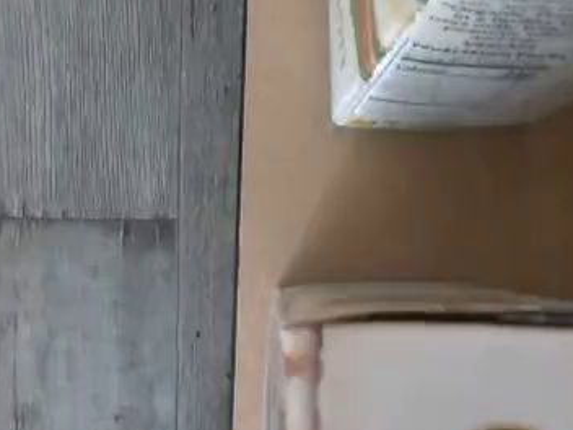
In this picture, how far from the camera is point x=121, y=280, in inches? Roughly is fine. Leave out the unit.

16

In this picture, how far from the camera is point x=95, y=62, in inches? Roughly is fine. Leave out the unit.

16

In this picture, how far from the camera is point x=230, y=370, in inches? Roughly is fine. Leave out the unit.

16

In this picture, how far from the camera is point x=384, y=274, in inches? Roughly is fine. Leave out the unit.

13

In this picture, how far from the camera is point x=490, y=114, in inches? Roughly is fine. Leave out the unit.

12

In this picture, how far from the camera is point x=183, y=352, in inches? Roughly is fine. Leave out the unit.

16

